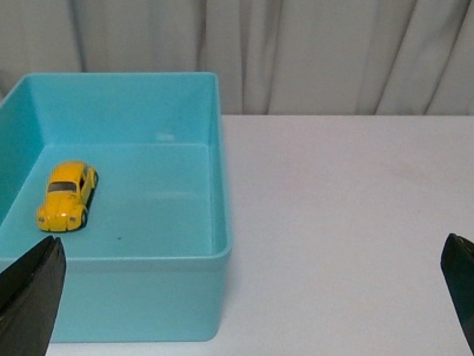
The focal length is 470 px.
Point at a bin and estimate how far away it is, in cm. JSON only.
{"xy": [182, 289], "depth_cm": 32.9}
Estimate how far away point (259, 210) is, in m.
0.512
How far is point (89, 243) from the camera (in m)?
0.455
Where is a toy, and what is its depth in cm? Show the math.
Location: (69, 193)
Edges: (46, 192), (88, 203)
Size in the image = sqrt((88 - 46)^2 + (203 - 192)^2) = 43 px
Real size: about 4.3 cm
Depth = focal length * real size / size in the image = 470 * 4.3 / 43 = 47.0 cm
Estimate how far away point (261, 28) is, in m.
0.604
